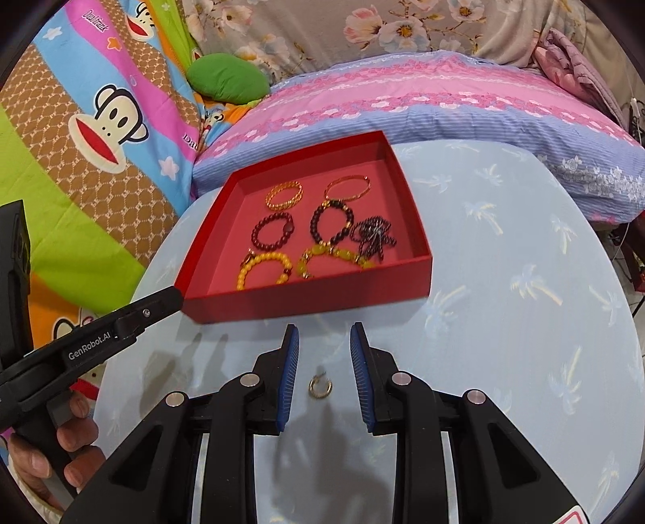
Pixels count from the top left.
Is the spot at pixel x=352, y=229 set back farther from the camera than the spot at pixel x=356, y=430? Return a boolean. True
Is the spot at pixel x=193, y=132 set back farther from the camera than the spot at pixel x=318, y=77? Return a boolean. False
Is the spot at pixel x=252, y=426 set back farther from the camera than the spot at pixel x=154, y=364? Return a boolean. False
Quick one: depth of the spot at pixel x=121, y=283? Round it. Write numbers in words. Thirty-three centimetres.
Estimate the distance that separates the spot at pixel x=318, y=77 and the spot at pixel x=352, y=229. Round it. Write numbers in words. Ninety-two centimetres.
